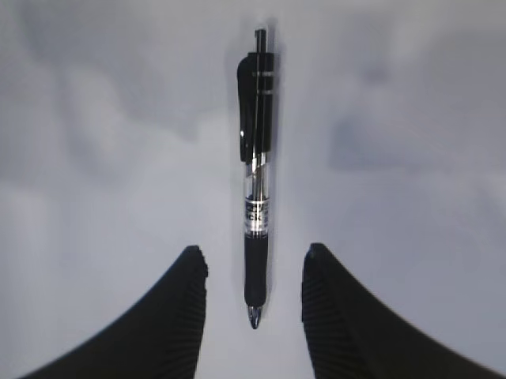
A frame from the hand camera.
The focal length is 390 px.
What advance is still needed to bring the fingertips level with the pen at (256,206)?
6.2 centimeters
